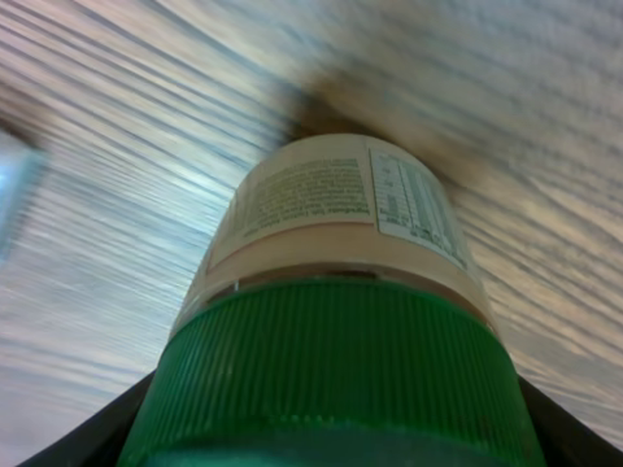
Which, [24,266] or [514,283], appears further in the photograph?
[24,266]

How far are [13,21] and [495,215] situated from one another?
16.0 cm

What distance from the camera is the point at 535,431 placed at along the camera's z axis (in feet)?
0.210

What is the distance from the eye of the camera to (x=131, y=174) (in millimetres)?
150

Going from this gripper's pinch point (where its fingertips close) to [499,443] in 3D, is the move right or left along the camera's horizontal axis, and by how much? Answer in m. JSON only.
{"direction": "right", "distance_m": 0.019}

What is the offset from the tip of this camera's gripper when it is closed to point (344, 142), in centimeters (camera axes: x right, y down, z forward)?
(0.3, -5.9, 1.7)

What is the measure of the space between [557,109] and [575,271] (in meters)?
0.062

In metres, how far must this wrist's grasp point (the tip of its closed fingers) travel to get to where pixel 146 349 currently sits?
0.136

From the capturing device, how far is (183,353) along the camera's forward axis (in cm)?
6.8

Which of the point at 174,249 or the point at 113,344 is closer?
the point at 174,249

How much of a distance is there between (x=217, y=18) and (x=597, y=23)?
0.337 feet

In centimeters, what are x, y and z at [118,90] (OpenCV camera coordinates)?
(-6.0, -4.5, 13.4)

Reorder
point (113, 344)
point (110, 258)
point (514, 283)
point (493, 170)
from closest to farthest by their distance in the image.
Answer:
1. point (493, 170)
2. point (514, 283)
3. point (110, 258)
4. point (113, 344)

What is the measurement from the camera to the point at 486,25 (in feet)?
0.359

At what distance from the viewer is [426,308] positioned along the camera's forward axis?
0.065m

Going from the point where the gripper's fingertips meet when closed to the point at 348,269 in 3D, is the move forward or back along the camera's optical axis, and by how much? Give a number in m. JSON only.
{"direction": "back", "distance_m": 0.026}

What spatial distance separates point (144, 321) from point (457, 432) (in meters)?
0.167

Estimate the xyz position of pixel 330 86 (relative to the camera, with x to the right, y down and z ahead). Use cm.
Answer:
(0.6, -4.4, 12.4)

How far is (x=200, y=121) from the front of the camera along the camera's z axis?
0.136m

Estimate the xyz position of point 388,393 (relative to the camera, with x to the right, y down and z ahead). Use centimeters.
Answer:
(1.0, 2.1, 5.3)

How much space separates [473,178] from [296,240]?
0.266 feet

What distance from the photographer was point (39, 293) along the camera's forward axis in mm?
190

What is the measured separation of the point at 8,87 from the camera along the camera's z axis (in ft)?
0.456

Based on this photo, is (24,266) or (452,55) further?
(24,266)

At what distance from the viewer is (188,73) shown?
12.8cm

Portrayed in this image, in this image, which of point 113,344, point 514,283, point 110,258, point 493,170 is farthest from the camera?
point 113,344

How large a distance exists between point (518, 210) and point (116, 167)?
138mm
